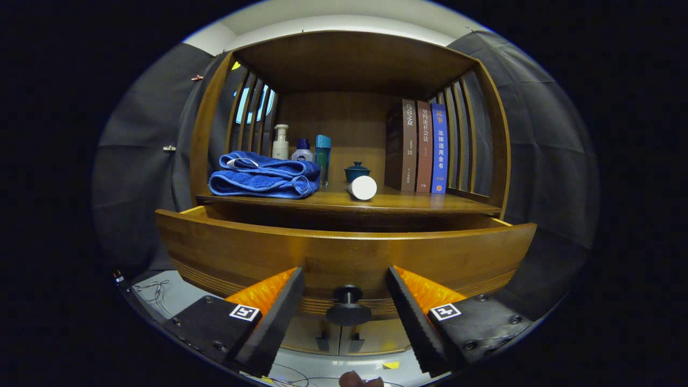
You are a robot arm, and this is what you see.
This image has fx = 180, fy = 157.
<question>Depth of the half-open drawer at (344, 252) from the viewer? Reply in plain English.</question>
<answer>Relative to the camera, the half-open drawer at (344, 252) sits at a depth of 0.145 m.</answer>
<question>depth from camera for the point at (237, 183)
Reply in plain English.</question>
<answer>The camera's distance to the point at (237, 183) comes out to 0.229 m.</answer>
<question>What's the range from the camera to the point at (466, 106)? Reply in plain English.</question>
<answer>The image puts the point at (466, 106) at a depth of 0.280 m.</answer>
<question>Please report the distance between the lens and the point at (428, 83). Reply in plain English.</question>
<answer>The distance from the camera to the point at (428, 83) is 0.361 m.</answer>
<question>How much farther off is the point at (280, 82) than the point at (357, 199)? Reply in plain English.</question>
<answer>The point at (280, 82) is more remote from the camera than the point at (357, 199) by 0.126 m.</answer>
